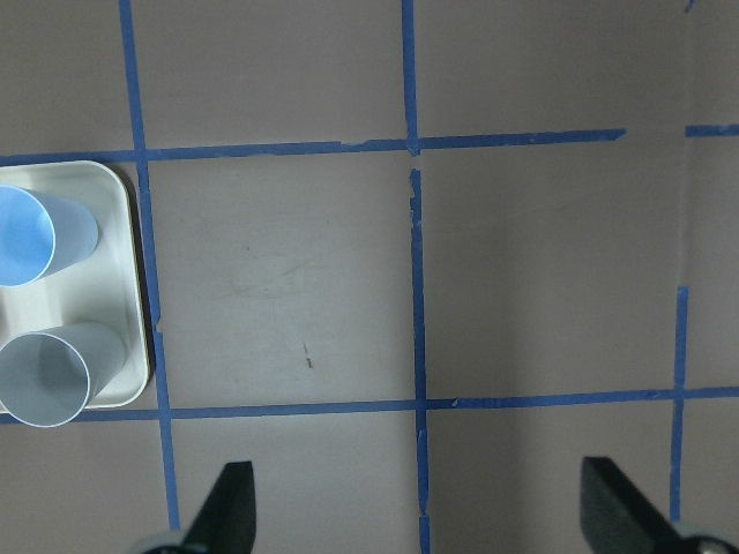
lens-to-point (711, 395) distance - 20 inches
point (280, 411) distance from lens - 20 inches
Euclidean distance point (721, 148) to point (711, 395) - 9 inches
